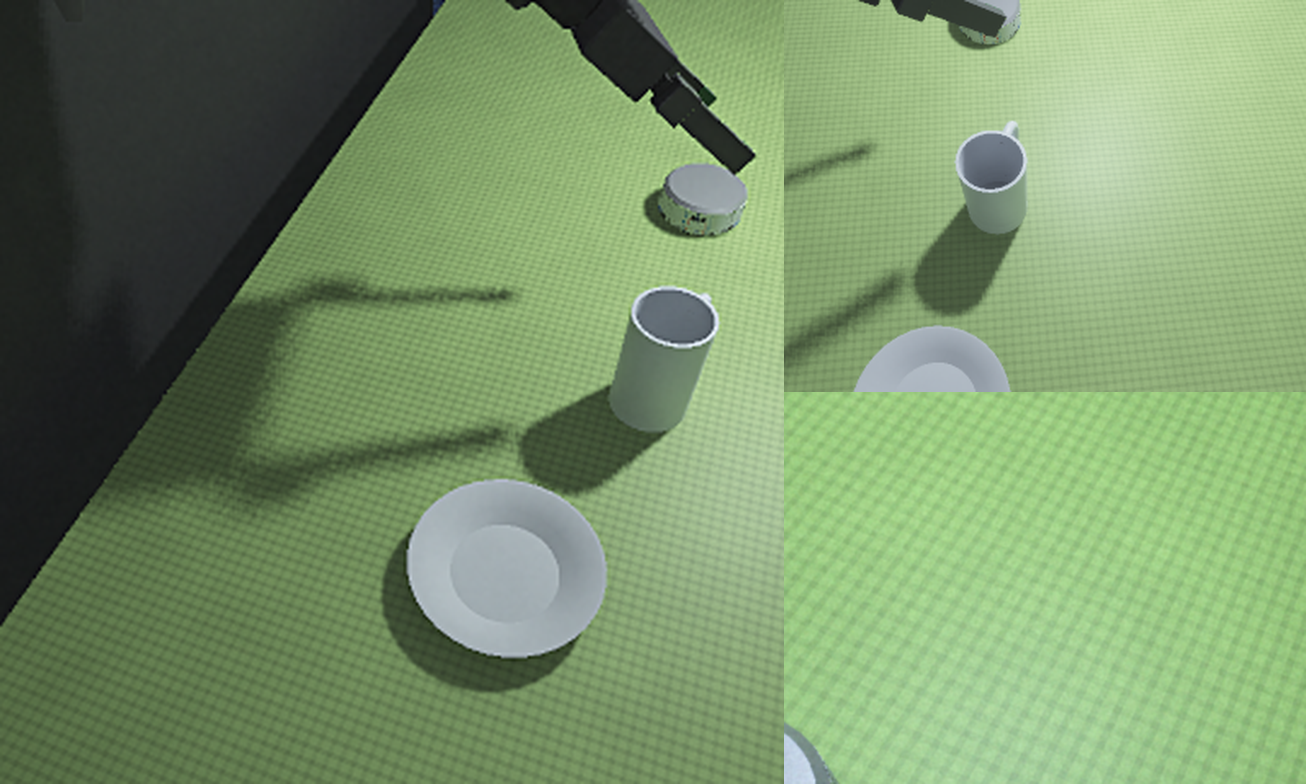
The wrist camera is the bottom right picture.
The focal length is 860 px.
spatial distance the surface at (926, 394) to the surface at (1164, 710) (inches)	9
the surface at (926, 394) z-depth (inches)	18
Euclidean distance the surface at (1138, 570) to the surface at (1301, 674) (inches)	4
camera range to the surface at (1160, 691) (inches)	15
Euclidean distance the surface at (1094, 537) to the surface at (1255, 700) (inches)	4
